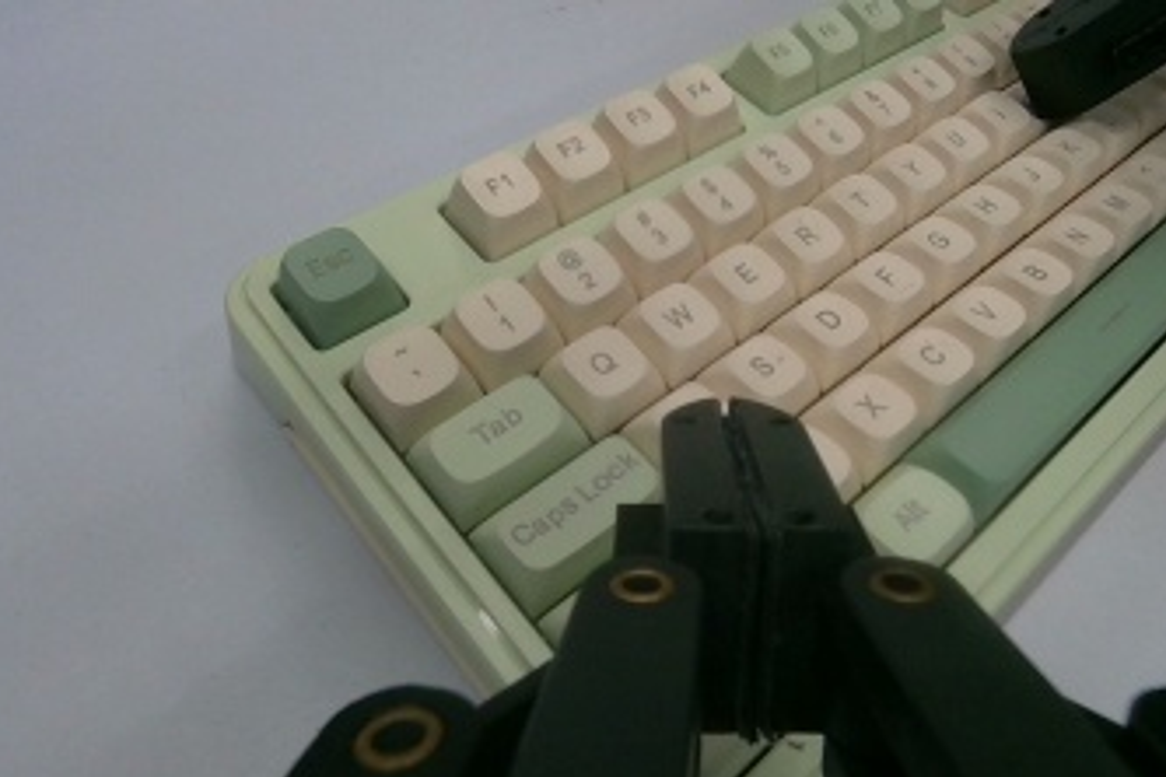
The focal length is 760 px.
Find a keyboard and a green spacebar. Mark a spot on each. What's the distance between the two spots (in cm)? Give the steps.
Keyboard: pixel (810, 236), depth ≈ 16.4 cm
Green spacebar: pixel (996, 439), depth ≈ 14.1 cm
Offset across the image ≈ 5.2 cm
Depth offset = 16.4 - 14.1 = 2.3 cm
Straight-line distance = √(offset across the image² + depth offset²) = √(5.2² + 2.3²) = 5.7 cm
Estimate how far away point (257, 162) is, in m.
0.213
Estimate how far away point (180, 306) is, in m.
0.182
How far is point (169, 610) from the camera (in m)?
0.141
